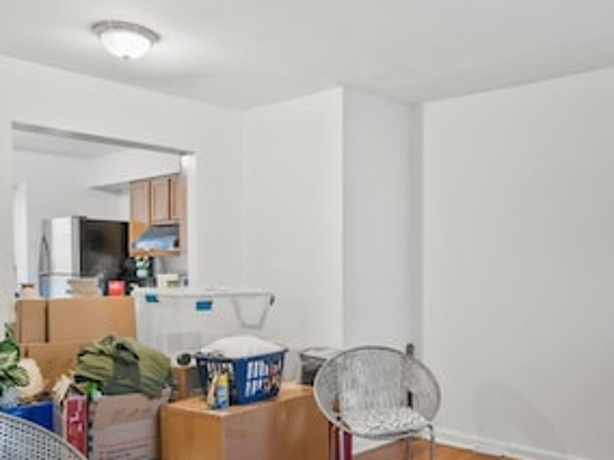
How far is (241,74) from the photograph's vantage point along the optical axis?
13.1 feet

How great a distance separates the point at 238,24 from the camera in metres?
3.19

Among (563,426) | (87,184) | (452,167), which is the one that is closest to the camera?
(563,426)

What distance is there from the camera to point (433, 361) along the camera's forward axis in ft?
14.2

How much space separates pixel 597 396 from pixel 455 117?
2.08 m

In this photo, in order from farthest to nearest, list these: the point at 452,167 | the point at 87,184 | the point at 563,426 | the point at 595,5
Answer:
the point at 87,184, the point at 452,167, the point at 563,426, the point at 595,5

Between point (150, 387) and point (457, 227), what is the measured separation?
2193 millimetres

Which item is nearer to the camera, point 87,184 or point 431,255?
point 431,255

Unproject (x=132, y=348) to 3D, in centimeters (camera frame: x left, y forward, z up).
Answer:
(89, 345, -64)

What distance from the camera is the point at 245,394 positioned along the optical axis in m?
3.34

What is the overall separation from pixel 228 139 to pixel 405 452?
2632mm

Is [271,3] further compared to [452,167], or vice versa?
[452,167]

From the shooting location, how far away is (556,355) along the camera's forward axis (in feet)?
11.7

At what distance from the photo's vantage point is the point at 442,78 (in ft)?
12.7

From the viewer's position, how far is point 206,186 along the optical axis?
4.73m

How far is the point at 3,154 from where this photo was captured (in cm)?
383

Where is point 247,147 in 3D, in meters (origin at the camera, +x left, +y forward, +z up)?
(0.41, 4.93, 0.61)

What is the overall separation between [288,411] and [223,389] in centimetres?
39

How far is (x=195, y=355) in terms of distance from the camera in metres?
3.55

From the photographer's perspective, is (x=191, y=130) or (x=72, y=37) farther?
(x=191, y=130)

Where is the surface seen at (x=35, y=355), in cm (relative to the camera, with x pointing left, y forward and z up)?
(148, 375, -72)

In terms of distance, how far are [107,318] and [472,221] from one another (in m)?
2.41

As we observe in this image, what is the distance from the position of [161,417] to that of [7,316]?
1056 mm
